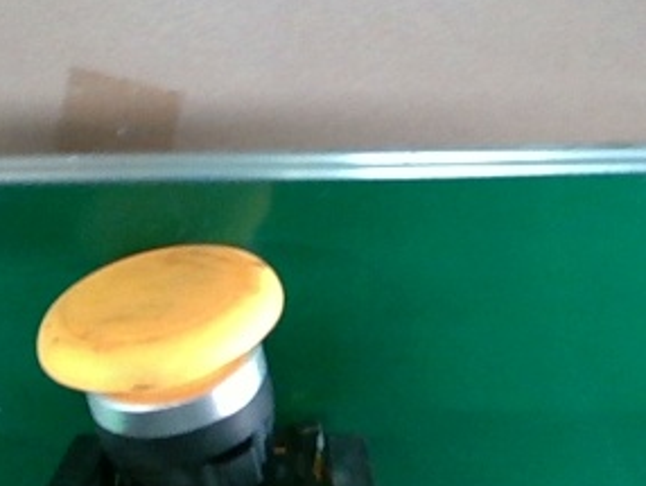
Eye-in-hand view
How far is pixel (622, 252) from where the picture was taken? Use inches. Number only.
6.5
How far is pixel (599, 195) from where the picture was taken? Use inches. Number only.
6.4
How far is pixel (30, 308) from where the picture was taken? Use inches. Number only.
6.1
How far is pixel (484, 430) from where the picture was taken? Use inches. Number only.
6.8
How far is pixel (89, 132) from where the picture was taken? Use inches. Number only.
8.6
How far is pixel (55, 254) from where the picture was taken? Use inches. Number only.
6.1
